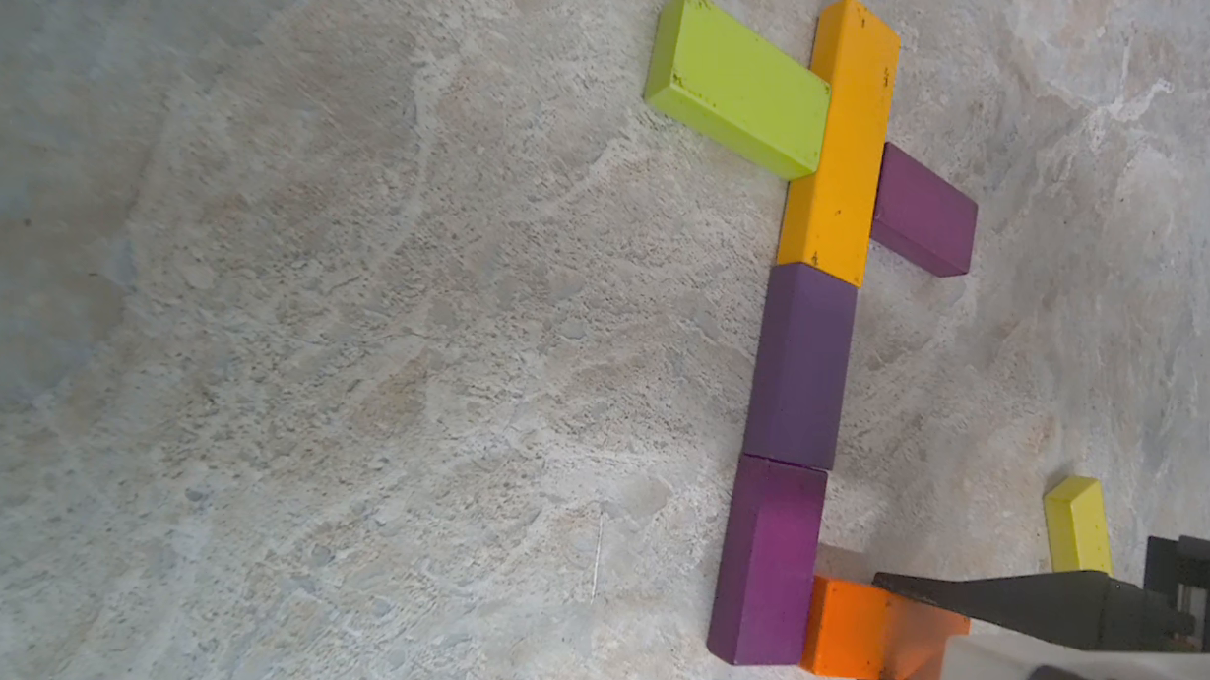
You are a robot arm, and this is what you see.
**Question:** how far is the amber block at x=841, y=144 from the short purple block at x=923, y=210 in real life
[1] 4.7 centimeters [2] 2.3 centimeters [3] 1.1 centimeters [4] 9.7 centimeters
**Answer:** 1

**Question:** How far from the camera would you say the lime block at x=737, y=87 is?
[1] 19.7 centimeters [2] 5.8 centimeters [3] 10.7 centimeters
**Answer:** 1

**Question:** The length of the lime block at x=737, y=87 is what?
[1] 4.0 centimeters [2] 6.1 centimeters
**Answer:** 2

